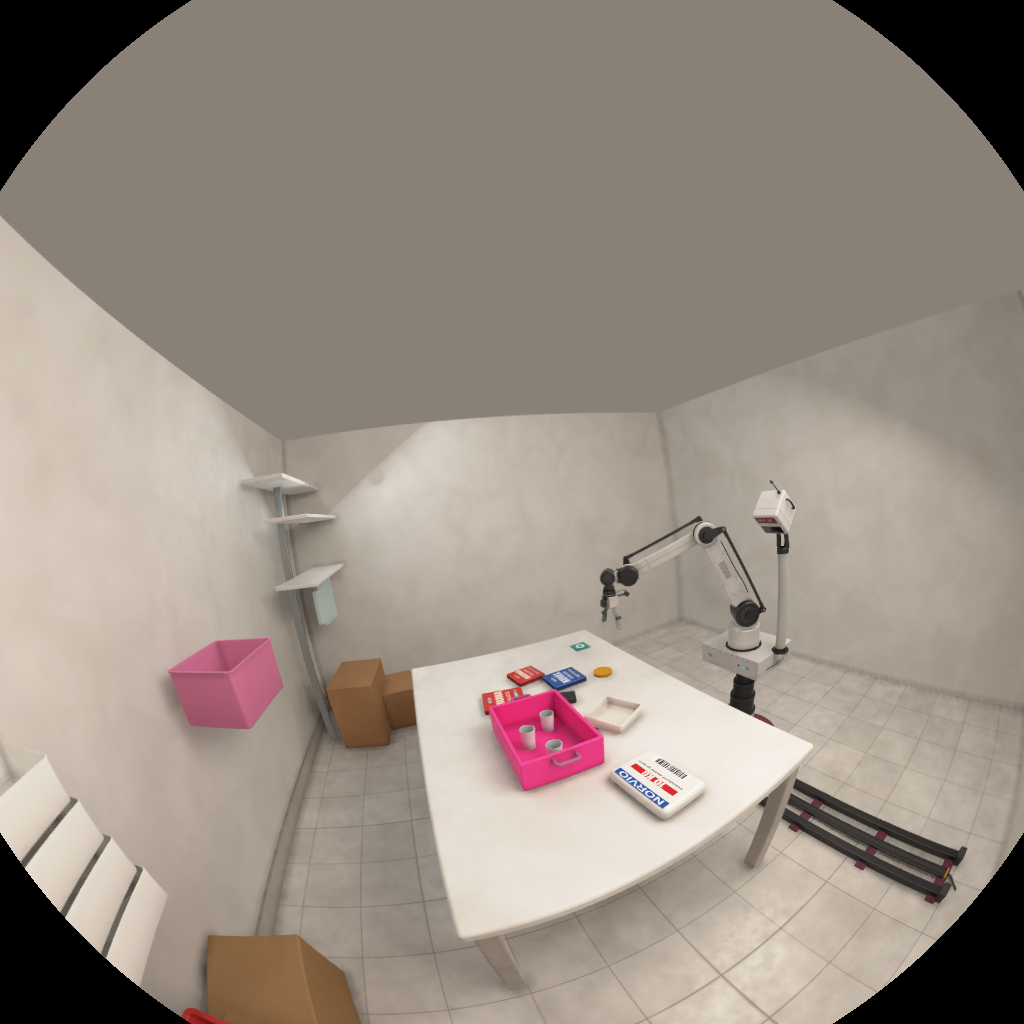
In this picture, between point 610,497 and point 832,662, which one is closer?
point 832,662

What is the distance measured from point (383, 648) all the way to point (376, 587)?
23.03 inches

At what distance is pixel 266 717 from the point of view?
1.576 meters

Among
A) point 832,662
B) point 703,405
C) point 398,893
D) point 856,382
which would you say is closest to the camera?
point 398,893

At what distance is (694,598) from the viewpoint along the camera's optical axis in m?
3.799

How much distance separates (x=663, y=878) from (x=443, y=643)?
8.829 feet

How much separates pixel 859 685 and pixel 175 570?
424.3cm

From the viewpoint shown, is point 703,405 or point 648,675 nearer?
point 648,675

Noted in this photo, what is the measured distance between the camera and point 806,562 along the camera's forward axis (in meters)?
2.351

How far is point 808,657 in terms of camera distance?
90.12 inches

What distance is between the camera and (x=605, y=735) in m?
1.201

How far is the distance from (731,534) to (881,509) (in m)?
1.631

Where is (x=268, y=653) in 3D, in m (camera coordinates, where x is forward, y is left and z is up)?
(1.151, 0.972, -0.565)

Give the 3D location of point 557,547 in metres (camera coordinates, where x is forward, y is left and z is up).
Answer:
(3.580, -0.451, -0.352)

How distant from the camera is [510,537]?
3442 mm

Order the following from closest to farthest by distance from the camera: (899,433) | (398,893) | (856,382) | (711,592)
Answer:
1. (398,893)
2. (899,433)
3. (856,382)
4. (711,592)

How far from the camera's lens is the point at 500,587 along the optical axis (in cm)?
340.2

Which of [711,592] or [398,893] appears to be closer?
[398,893]

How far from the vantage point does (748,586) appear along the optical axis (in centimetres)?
301.2

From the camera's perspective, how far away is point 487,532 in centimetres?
337.8

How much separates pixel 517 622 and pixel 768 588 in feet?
8.094

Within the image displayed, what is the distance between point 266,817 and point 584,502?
367.5cm

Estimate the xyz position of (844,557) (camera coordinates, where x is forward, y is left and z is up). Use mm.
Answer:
(1983, -2588, -354)
